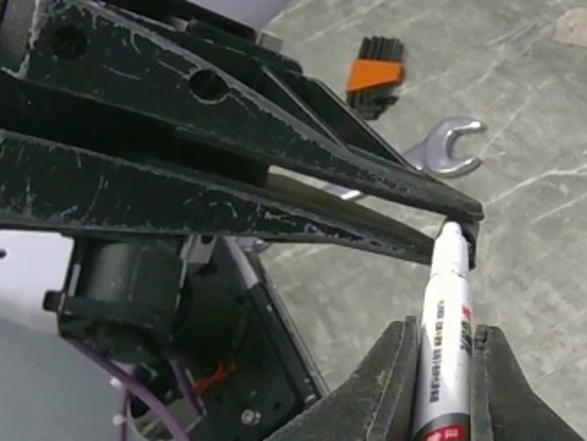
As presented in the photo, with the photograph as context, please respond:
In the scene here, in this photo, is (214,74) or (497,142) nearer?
(214,74)

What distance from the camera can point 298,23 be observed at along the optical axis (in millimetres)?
732

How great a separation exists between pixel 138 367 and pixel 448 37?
34.0 cm

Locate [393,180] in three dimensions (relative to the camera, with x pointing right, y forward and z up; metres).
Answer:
(0.028, 0.212, 0.011)

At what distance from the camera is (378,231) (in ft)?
0.691

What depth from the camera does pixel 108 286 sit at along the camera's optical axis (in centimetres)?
51.1

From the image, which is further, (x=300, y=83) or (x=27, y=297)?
(x=27, y=297)

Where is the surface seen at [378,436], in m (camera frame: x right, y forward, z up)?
(0.010, 0.089, -0.025)

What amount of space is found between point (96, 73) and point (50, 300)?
33.8 centimetres

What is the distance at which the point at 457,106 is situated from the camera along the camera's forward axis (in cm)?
57.6

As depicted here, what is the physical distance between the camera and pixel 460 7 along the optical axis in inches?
24.21

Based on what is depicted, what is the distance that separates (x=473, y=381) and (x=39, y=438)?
0.667 m

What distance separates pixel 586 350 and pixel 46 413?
48.3 cm

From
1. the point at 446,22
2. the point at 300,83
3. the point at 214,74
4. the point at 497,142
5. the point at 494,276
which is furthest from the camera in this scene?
the point at 446,22

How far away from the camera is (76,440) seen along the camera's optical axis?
2.239 ft

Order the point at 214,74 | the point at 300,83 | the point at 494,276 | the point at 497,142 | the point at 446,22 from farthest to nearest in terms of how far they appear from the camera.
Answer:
the point at 446,22 > the point at 497,142 > the point at 494,276 > the point at 300,83 > the point at 214,74

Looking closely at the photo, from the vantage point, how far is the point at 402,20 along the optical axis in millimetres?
649

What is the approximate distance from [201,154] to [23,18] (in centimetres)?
4.9

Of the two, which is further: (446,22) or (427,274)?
(446,22)

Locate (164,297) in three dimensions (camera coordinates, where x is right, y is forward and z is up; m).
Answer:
(-0.079, 0.526, -0.050)

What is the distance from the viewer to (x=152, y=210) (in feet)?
0.674

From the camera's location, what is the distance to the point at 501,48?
1.876ft

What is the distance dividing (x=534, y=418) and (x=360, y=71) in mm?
572
